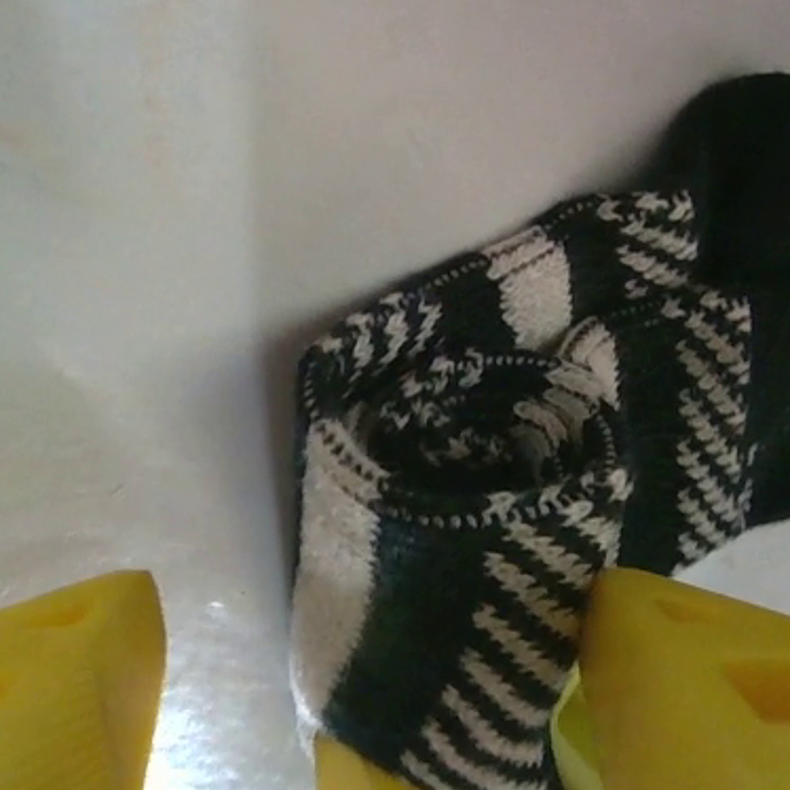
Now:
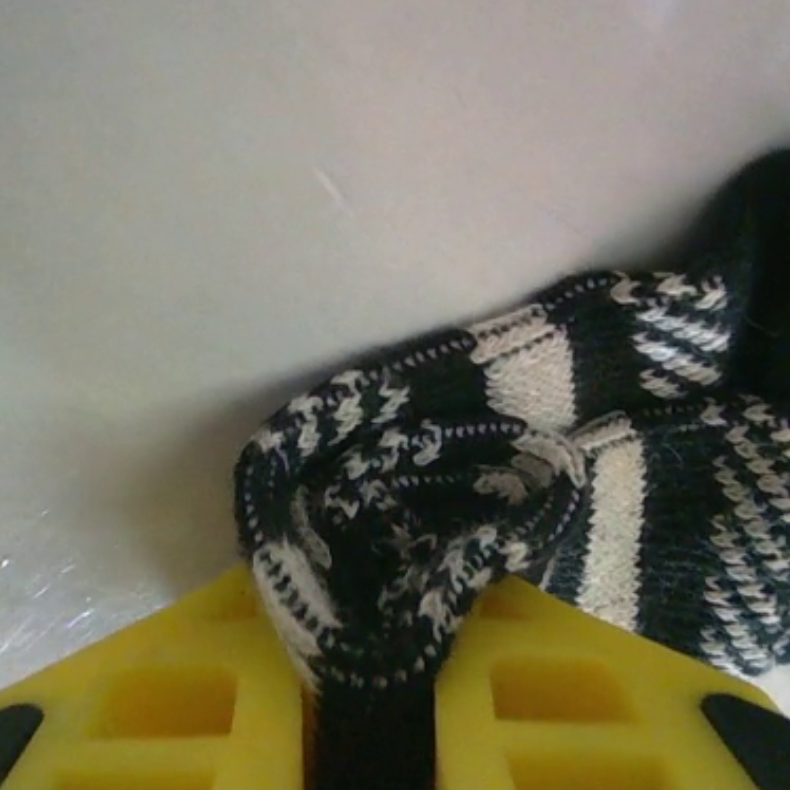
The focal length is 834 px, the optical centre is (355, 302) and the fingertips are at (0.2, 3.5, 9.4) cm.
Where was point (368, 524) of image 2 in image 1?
[428, 438]
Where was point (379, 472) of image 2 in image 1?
[431, 394]
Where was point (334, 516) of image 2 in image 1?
[387, 425]
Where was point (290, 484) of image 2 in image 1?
[347, 386]
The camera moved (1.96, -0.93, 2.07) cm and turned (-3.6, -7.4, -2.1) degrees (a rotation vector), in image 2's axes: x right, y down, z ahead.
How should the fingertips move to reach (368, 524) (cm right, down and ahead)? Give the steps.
Same point in image 1: (428, 438)
Lens distortion: small
With the camera's turn undone = (428, 438) rotated by (3.6, 7.4, 2.1) degrees = (533, 391)
Shift in x = 533 − 368 = 165 px
Pixels from centre = 533 − 355 = 178 px
Depth = (focal length × move right − pixels from centre × move ahead) / shift = (834 × 1.96 − 178 × 2.07) / 165 = (1634.64 − 368.46) / 165 = 1266.18 / 165 = 7.7 cm
Right of the camera = (x − centre x) × depth / focal length = (368 − 355) × 7.7 / 834 = 0.1 cm
Down from the camera = (y − centre y) × depth / focal length = (524 − 302) × 7.7 / 834 = 2.0 cm
From the fingertips = (right, down, depth) − fingertips = (0.1, 2.0, 7.7) − (0.2, 3.5, 9.4) = (-0.1, -1.5, -1.7) cm
Between the fingers? no
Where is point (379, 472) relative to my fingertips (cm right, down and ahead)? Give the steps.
Same point in image 1: (431, 394)
Lens distortion: small
With the camera's turn undone = (431, 394) rotated by (3.6, 7.4, 2.1) degrees = (538, 347)
Shift in x = 538 − 379 = 159 px
Pixels from centre = 538 − 355 = 183 px
Depth = (focal length × move right − pixels from centre × move ahead) / shift = (834 × 1.96 − 183 × 2.07) / 159 = (1634.64 − 378.81) / 159 = 1255.83 / 159 = 7.9 cm
Right of the camera = (x − centre x) × depth / focal length = (379 − 355) × 7.9 / 834 = 0.2 cm
Down from the camera = (y − centre y) × depth / focal length = (472 − 302) × 7.9 / 834 = 1.6 cm
From the fingertips = (right, down, depth) − fingertips = (0.2, 1.6, 7.9) − (0.2, 3.5, 9.4) = (0.0, -1.9, -1.5) cm
Between the fingers? no
